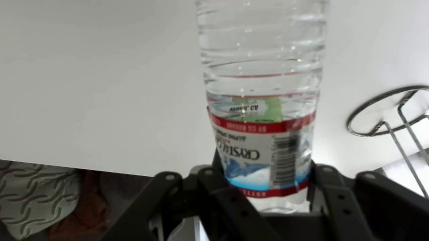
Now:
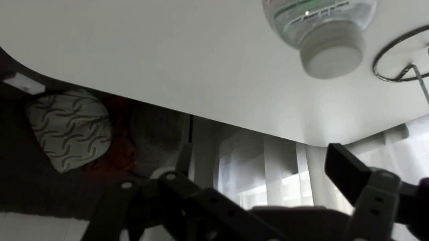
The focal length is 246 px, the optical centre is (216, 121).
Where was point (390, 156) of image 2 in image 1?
hidden
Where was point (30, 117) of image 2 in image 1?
out of view
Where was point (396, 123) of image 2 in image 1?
[377, 167]
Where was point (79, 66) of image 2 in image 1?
[31, 145]
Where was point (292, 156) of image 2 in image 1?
hidden
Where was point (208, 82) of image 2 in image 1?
[180, 149]
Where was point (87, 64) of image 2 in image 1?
[40, 142]
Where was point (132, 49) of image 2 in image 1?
[91, 126]
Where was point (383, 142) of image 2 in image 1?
hidden
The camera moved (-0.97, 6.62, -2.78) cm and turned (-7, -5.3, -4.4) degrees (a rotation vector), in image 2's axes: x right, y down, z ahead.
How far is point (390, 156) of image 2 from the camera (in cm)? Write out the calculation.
Match in image 1: hidden, so can't triangulate
Estimated depth ≈ 65.1 cm
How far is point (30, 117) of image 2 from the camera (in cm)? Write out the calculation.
Match in image 1: out of view, so can't triangulate
Estimated depth ≈ 119.7 cm
